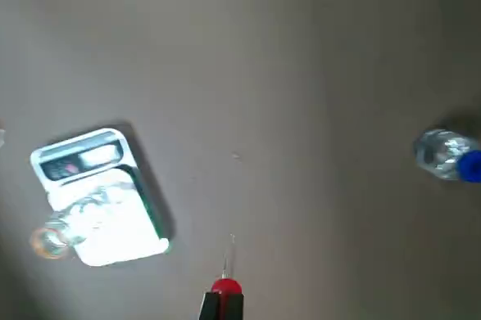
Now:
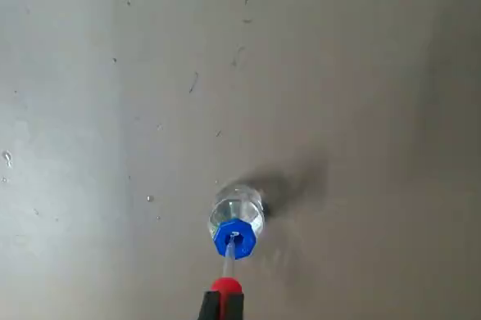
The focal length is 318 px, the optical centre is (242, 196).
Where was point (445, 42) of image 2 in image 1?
out of view
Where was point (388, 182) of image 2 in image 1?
out of view
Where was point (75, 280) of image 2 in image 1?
[301, 241]
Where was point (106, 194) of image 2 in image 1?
[320, 166]
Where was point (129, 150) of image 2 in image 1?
[336, 125]
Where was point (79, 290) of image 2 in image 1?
[304, 249]
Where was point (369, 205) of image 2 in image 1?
out of view
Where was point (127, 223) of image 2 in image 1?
[339, 185]
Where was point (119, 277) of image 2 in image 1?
[335, 230]
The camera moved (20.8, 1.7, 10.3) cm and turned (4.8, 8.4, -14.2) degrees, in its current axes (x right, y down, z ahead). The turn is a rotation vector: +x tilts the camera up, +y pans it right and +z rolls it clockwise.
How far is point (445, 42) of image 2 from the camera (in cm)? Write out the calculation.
In image 1: out of view, so can't triangulate
Depth: about 32.6 cm
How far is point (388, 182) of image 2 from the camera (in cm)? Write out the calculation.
In image 1: out of view, so can't triangulate
Depth: about 36.9 cm
